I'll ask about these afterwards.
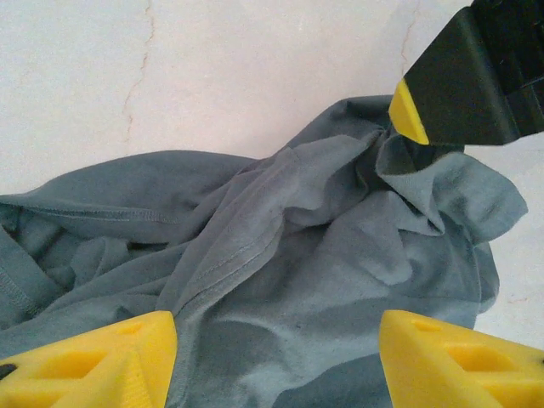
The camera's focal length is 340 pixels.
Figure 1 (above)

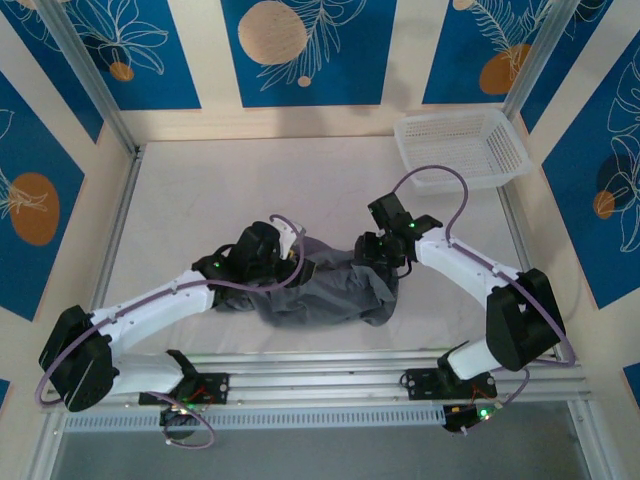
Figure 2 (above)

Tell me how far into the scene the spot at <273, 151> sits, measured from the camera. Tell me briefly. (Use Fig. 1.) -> The depth is 0.278 m.
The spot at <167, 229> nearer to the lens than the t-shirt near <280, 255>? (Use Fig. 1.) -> no
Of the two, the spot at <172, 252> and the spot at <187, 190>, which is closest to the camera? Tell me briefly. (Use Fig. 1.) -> The closer one is the spot at <172, 252>.
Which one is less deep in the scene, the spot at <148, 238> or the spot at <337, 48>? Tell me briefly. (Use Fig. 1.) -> The closer one is the spot at <148, 238>.
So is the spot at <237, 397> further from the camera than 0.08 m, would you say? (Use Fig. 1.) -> yes
